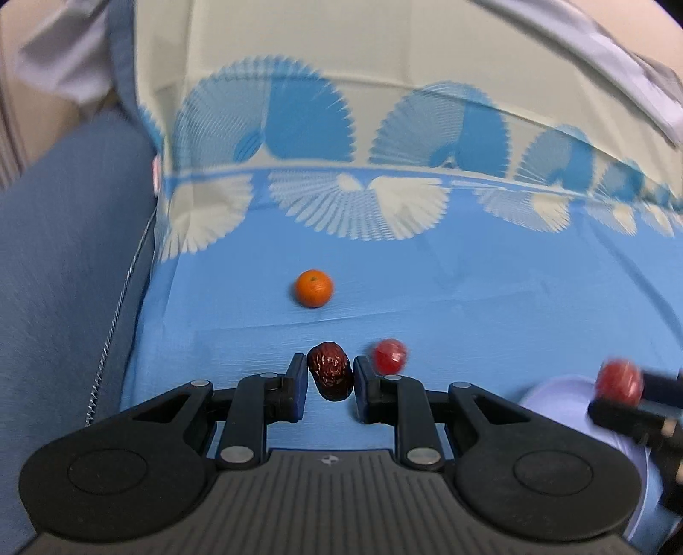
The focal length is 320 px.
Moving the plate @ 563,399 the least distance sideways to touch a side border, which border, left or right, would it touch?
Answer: Right
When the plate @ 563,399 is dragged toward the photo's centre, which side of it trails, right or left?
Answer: Right
